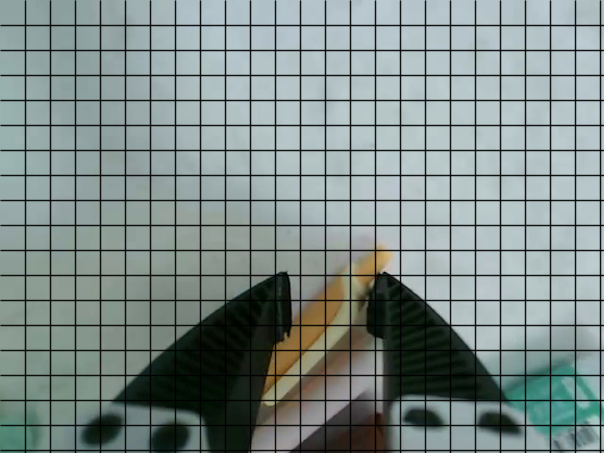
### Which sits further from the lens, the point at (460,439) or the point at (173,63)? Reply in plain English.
That's the point at (173,63).

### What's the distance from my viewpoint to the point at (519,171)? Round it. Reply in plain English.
It's 0.14 m away.

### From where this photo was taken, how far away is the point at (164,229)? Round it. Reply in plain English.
0.15 m.

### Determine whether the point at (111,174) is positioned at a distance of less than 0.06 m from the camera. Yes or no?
No

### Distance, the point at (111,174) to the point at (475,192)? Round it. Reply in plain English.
It comes to 0.12 m.

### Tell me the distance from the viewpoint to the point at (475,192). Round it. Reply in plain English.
The point at (475,192) sits about 0.14 m away.

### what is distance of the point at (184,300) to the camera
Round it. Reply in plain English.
It's roughly 0.16 m from the lens.

